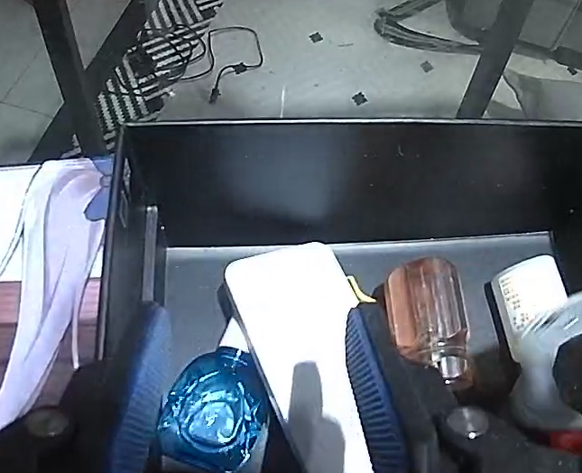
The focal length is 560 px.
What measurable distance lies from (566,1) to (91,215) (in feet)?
1.07

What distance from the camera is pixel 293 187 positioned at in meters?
0.17

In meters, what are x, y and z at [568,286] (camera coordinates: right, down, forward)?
(0.113, 0.023, 0.206)

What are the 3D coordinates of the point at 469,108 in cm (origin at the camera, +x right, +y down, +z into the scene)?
(8.9, -6.1, 25.9)

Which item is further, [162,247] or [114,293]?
[162,247]

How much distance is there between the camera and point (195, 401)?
0.552 ft

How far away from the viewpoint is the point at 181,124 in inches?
5.69

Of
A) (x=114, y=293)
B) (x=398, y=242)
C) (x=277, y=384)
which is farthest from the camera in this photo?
(x=398, y=242)

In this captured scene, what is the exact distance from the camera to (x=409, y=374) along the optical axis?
0.10m

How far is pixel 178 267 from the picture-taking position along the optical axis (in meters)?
0.20

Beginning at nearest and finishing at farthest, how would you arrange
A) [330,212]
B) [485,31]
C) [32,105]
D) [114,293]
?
[114,293] < [330,212] < [32,105] < [485,31]

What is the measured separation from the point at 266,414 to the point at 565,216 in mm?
139

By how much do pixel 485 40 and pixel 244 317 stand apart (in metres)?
0.22

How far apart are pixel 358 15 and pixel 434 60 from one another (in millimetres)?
50

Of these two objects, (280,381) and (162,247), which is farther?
(162,247)

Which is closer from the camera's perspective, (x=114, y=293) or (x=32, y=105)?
(x=114, y=293)

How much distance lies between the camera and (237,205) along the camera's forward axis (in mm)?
181

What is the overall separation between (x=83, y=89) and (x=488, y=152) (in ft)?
0.62

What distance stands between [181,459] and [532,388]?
0.351ft

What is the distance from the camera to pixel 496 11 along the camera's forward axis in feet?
0.99

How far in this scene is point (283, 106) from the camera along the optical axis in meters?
0.25

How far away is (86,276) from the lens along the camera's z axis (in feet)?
0.65

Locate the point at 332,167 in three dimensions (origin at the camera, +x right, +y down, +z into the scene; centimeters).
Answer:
(1.3, -2.1, 16.6)
